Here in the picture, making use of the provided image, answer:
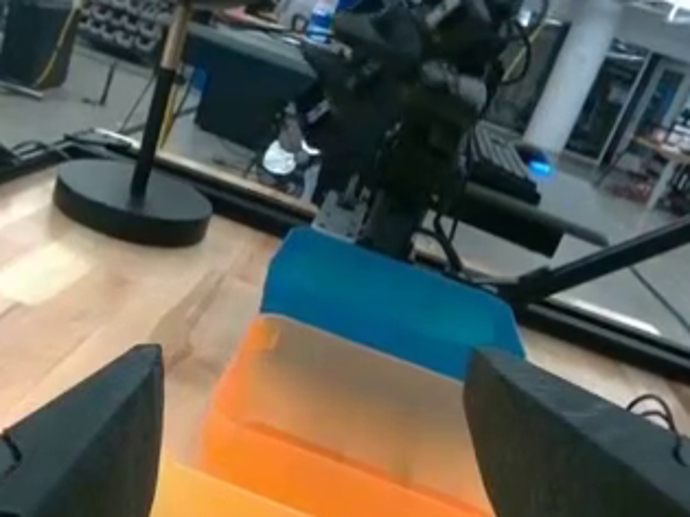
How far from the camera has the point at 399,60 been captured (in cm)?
57.2

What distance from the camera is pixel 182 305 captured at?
517 mm

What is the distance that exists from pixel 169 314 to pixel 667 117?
170.28 inches

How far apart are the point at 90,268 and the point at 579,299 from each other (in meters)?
0.536

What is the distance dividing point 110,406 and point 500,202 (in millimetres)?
706

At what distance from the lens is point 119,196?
63.0 cm

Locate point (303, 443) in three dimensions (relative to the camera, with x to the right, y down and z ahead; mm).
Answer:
(-21, 91, 349)

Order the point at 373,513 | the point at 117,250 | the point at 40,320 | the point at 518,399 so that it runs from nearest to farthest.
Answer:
the point at 518,399 < the point at 373,513 < the point at 40,320 < the point at 117,250

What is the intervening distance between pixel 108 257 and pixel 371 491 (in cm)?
30.5

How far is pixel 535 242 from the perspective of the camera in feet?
2.529

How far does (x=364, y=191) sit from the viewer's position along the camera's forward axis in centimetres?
66.0

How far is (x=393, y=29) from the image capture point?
0.571 metres

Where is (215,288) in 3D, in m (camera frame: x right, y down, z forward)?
(-0.104, 0.023, 0.558)

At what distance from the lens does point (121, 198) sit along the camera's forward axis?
0.627m

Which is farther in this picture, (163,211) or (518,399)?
(163,211)

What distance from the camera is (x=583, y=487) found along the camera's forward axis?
0.079m

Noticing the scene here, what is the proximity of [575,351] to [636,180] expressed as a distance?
12.605ft

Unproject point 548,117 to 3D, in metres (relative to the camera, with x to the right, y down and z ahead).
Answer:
(1.200, -0.848, 4.425)

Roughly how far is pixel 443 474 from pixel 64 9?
3826 millimetres

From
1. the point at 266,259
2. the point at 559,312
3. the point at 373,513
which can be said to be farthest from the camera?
the point at 559,312

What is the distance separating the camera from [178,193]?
68.9cm

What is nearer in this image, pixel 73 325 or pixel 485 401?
pixel 485 401

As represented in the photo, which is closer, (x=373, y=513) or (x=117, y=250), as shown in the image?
(x=373, y=513)
